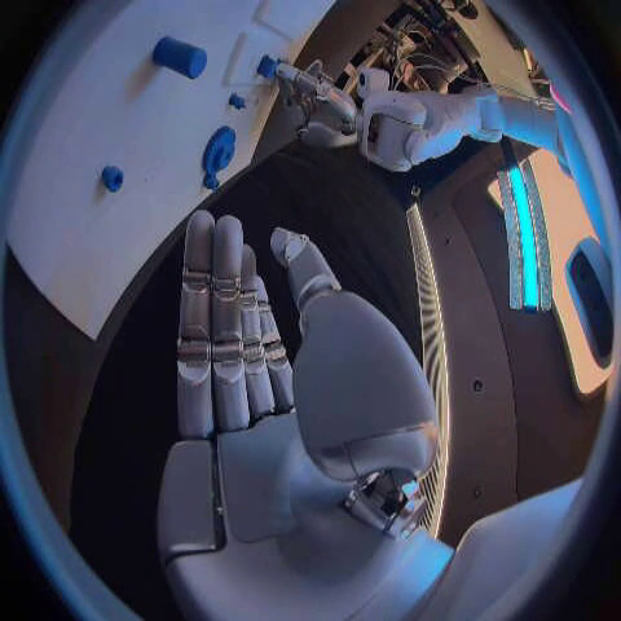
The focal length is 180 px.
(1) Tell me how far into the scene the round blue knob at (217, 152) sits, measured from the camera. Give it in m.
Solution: Roughly 0.178 m from the viewpoint.
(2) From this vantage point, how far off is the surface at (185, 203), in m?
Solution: Depth: 0.193 m.
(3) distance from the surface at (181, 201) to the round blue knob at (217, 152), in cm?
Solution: I'd say 7.2 cm.
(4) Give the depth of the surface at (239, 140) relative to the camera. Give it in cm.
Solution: That's 22.7 cm.
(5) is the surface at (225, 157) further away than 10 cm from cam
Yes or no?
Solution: yes
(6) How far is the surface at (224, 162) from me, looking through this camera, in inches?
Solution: The surface at (224, 162) sits about 7.7 in away.
